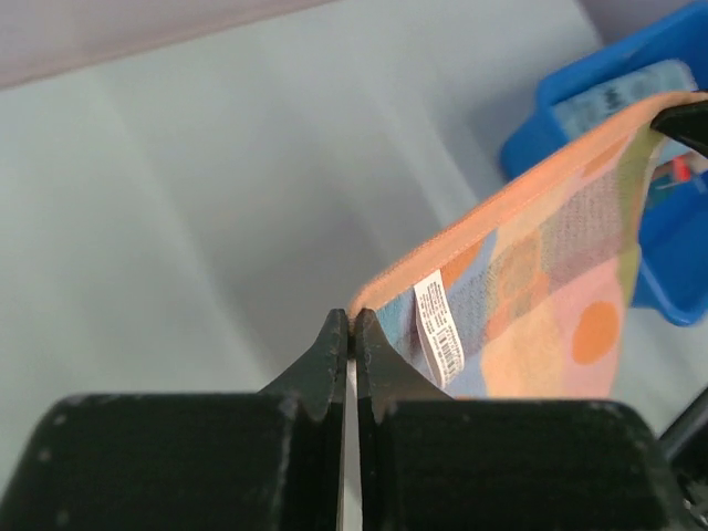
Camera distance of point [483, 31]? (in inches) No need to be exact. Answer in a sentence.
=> The distance from the camera to point [483, 31] is 24 in.
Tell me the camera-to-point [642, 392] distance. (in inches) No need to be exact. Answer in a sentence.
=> Along the camera's viewing axis, point [642, 392] is 22 in out.
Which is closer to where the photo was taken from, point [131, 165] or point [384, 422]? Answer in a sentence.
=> Depth-wise, of point [131, 165] and point [384, 422], the nearer is point [384, 422].
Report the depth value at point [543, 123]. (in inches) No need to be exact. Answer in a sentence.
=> Along the camera's viewing axis, point [543, 123] is 18 in out.
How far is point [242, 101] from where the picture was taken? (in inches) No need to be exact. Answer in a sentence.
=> Seen from the camera, point [242, 101] lies at a depth of 18 in.
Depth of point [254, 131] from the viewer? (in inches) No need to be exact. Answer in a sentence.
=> The distance from the camera to point [254, 131] is 18 in.
